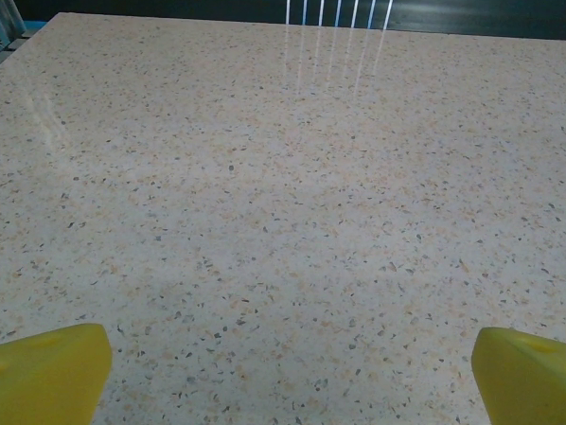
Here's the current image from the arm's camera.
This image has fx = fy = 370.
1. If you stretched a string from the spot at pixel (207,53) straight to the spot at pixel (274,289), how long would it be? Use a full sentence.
The Euclidean distance from the spot at pixel (207,53) to the spot at pixel (274,289) measures 0.268 meters.
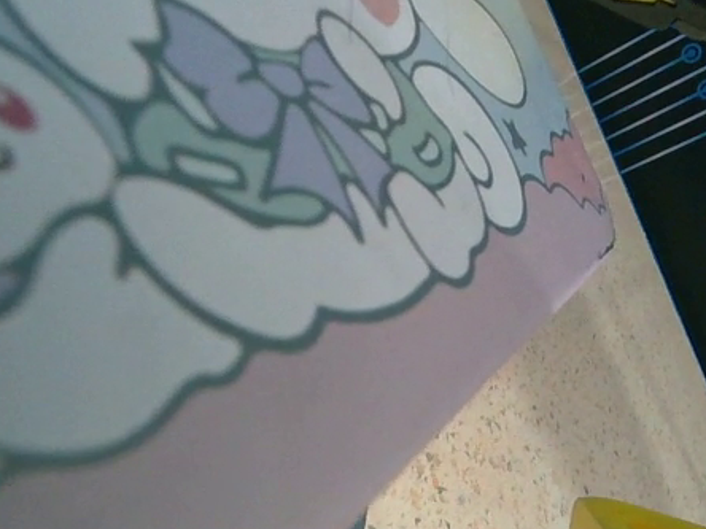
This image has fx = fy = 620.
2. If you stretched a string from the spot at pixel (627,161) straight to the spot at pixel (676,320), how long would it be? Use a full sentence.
The Euclidean distance from the spot at pixel (627,161) to the spot at pixel (676,320) measures 0.177 meters.
